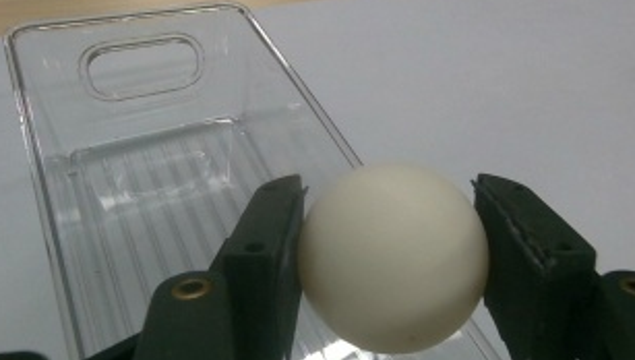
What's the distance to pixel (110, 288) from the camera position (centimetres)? 19.9 cm
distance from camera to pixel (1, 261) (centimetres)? 20.2 cm
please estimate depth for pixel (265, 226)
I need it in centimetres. 8.2 cm
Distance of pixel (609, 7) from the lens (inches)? 17.9 in
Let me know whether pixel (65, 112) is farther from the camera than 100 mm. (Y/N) Y
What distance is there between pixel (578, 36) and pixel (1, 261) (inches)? 18.2 in
